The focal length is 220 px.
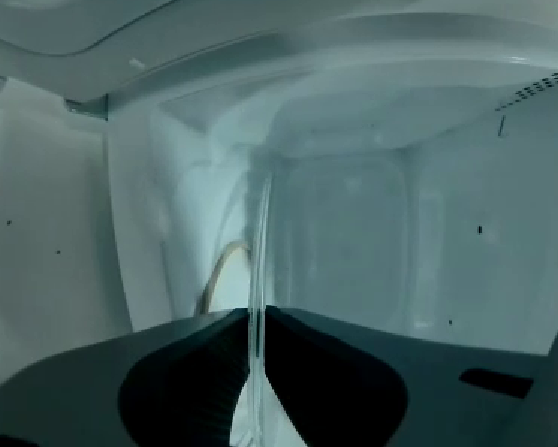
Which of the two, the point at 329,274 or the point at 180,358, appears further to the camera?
the point at 329,274

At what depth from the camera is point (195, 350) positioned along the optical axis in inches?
2.66

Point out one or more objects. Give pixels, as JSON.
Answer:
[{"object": "clear glass turntable plate", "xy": [258, 248]}]

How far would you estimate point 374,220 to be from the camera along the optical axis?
10.98 inches

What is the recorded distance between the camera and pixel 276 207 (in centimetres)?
28.1

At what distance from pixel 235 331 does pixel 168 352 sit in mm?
35

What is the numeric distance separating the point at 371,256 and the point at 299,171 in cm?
14.2

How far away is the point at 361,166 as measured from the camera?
27.1 centimetres

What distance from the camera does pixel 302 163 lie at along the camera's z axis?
0.277m

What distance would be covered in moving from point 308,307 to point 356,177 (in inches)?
7.28

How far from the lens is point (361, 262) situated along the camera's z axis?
289mm

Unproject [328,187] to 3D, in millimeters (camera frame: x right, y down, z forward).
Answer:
(63, -44, 282)

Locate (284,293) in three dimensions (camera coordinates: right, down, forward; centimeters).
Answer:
(0.9, 9.5, 30.4)

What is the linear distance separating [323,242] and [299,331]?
21.5 cm

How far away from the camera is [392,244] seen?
27.9 cm

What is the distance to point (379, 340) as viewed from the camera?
0.235ft
